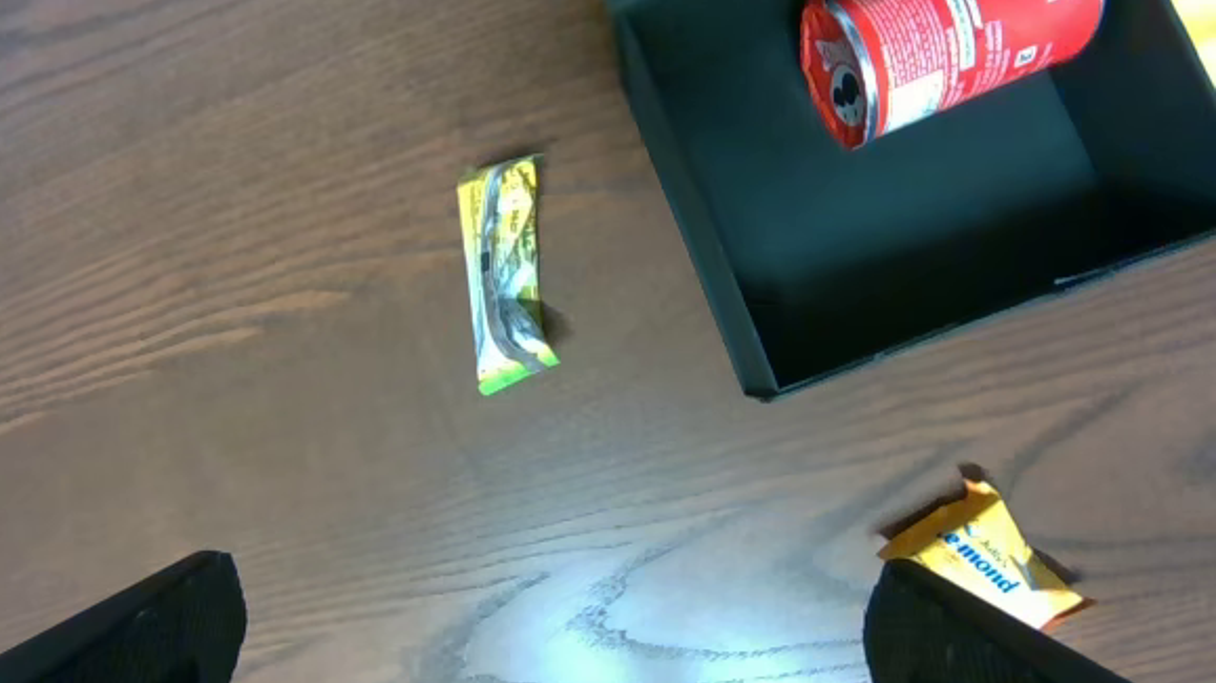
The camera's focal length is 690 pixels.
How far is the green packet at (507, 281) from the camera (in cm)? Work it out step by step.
Physical size ≈ 11.2 cm
Edges: (495, 166), (518, 379)
Size in pixels = √((518 - 495)² + (379 - 166)²) = 214 px
Distance from the camera = focal length × physical size / size in pixels = 690 × 11.2 / 214 = 36.1 cm
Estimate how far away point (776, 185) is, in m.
0.355
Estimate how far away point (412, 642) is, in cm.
38.2
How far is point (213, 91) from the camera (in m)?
0.417
